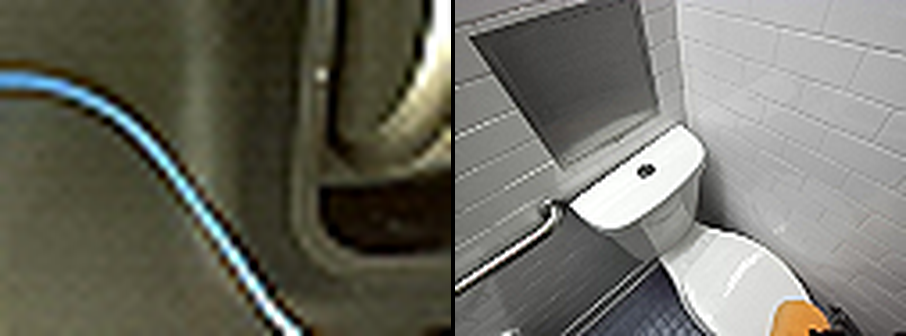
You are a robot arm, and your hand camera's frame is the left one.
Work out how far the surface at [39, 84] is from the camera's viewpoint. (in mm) 257
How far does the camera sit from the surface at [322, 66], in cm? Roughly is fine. 26
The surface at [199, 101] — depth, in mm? 282
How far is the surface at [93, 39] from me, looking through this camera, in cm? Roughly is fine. 27
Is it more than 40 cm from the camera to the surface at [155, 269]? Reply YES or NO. NO
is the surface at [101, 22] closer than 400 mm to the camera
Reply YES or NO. YES
